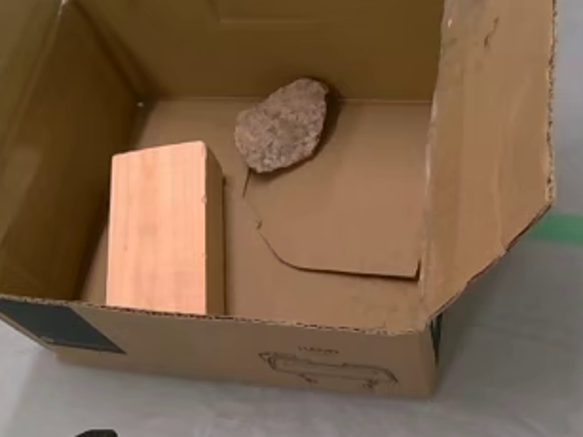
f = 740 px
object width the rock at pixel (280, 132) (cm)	6
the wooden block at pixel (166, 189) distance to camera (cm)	42
